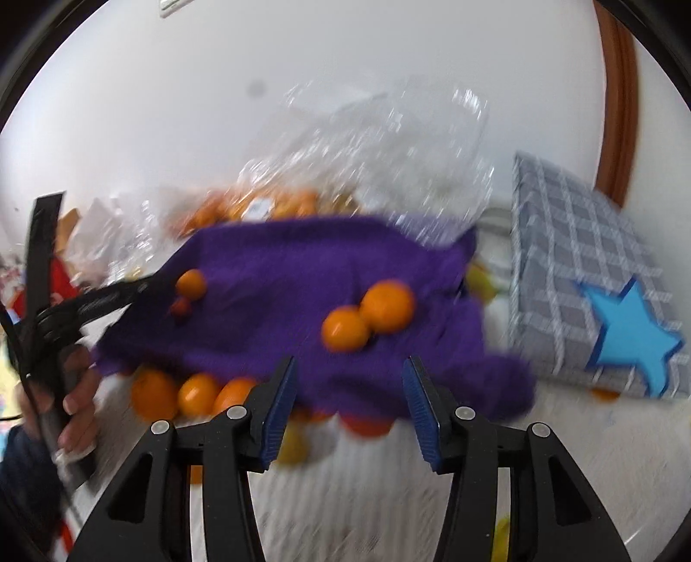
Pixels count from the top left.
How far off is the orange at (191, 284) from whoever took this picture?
~9.7 inches
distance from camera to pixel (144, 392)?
~5.6 inches
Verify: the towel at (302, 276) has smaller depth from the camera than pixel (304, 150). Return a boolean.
true
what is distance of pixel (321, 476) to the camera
~5.2 inches
